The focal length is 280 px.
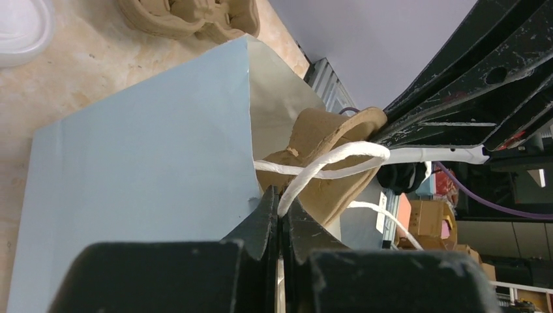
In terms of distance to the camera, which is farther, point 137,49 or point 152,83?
point 137,49

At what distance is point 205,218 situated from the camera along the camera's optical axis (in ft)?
0.527

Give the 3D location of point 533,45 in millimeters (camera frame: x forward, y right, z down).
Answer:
(128, 116, -51)

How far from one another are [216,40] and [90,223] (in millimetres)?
312

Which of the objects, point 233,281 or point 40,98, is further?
point 40,98

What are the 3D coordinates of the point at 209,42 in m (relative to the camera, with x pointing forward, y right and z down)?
(0.475, -0.122, -0.194)

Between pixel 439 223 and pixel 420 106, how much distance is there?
297.4cm

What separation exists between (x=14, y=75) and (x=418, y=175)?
986 millimetres

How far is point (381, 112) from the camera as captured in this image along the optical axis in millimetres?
171

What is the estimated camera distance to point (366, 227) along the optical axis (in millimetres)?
810

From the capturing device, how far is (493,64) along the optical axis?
0.141 m

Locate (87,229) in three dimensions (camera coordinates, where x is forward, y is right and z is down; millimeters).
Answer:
(218, -152, 57)

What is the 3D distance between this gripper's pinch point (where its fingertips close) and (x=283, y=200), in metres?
0.031

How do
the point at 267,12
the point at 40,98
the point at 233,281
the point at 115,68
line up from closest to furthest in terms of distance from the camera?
the point at 233,281, the point at 40,98, the point at 115,68, the point at 267,12

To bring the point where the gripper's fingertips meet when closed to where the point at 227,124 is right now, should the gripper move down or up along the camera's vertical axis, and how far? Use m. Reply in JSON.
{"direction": "up", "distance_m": 0.038}

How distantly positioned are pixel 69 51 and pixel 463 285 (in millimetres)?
418

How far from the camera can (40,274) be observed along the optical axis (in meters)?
0.242

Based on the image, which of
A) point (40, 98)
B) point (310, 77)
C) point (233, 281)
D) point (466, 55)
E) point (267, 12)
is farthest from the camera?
point (310, 77)

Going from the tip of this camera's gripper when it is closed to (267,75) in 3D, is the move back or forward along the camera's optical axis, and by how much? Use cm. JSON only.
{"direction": "forward", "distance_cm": 4.4}

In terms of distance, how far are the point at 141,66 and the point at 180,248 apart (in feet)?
1.368

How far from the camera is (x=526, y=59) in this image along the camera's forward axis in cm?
13.1

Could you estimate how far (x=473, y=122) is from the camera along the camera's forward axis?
0.173 m

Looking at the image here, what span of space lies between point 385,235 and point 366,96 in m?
0.441

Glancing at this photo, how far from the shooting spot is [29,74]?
0.294 m

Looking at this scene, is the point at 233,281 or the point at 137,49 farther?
the point at 137,49

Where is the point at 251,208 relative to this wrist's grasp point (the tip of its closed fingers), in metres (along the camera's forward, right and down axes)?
(-0.002, -0.016, 0.008)

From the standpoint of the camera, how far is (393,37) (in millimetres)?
654
